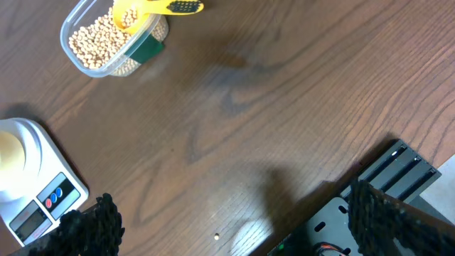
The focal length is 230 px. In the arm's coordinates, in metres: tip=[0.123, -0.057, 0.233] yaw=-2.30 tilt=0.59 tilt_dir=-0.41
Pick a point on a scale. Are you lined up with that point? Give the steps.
Scale: at (43, 191)
Spot straight below the gripper: (260, 172)
Gap right in the picture ≈ -0.363 m
Gap up in the picture ≈ -0.038 m
Picture right, in the arm's axes = (cos(yaw), sin(yaw)) = (cos(-2.30), sin(-2.30)) = (-0.666, -0.746)
Picture up, in the arm's axes = (-sin(yaw), cos(yaw)) = (0.746, -0.666)
Move = gap right × picture right + gap up × picture up = -0.363 × (-0.666, -0.746) + (-0.038) × (0.746, -0.666) = (0.213, 0.296) m
Target = tip + move = (0.123, -0.057) + (0.213, 0.296) = (0.336, 0.239) m
Length of the move = √(0.213² + 0.296²) = 0.365 m
Lined up (within 0.02 m)? 0.365 ≥ 0.02, so no
